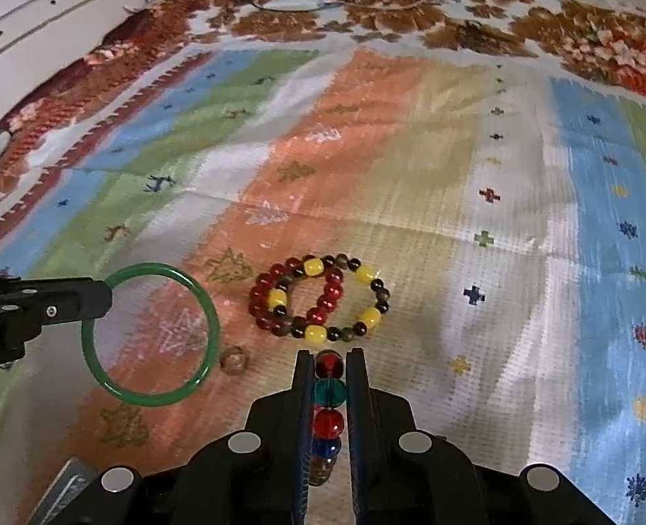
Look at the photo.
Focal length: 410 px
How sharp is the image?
Fairly soft, with some fine detail smeared.
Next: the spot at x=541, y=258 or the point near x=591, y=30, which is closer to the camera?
spot at x=541, y=258
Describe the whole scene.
A cloth with wide pastel stripes and small scattered motifs is spread over a brown and red floral fabric. On it lie beaded bracelets in dark red, yellow and black, while a green ring is at the left beside a black mechanical part. At the bottom, a black two-jaw gripper has a strand of multicoloured beads between its jaws.
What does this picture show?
Black gripper jaws hold a string of colourful beads above a striped cloth, with other beaded bracelets and a green ring nearby.
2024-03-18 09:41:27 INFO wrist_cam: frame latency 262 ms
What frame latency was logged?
262 ms
